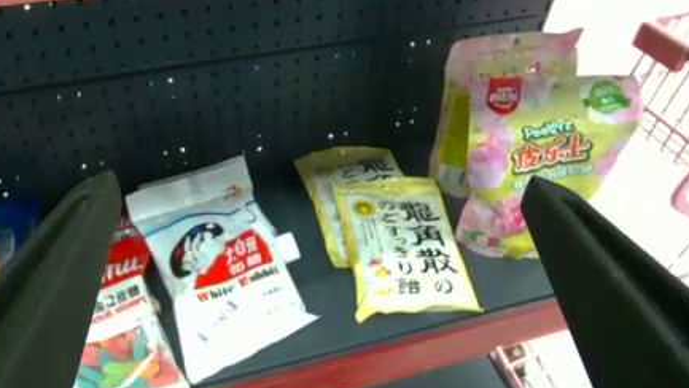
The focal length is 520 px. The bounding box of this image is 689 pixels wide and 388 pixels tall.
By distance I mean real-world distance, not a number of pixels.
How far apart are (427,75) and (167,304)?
433 millimetres

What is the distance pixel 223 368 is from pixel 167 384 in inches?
2.08

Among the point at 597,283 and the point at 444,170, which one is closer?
the point at 597,283

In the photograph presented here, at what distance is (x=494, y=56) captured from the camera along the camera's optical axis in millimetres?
579

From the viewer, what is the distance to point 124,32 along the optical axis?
20.37 inches

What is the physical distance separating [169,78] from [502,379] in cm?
75.9

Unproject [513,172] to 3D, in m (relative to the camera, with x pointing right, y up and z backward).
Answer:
(0.170, 0.021, -0.556)

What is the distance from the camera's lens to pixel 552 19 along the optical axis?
0.738 meters

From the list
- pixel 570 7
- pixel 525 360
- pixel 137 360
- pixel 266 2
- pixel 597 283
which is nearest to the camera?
pixel 597 283

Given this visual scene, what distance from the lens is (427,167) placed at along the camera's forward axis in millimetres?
721

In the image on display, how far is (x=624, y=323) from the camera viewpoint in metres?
0.098

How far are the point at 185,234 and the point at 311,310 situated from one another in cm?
15.3

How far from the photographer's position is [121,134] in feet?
1.916

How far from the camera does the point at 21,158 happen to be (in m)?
0.554

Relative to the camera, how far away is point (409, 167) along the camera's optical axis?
0.714m

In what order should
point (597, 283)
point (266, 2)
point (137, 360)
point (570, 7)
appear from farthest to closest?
point (570, 7)
point (266, 2)
point (137, 360)
point (597, 283)

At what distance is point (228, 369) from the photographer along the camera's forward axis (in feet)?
1.572

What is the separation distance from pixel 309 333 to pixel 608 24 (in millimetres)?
623

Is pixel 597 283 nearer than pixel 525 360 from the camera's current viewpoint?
Yes

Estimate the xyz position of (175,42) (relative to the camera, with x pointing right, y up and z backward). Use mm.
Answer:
(-180, 162, -545)

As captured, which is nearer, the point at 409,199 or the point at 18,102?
the point at 18,102

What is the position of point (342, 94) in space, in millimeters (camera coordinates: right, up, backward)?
(-4, 125, -668)

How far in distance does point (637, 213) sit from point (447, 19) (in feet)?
1.084
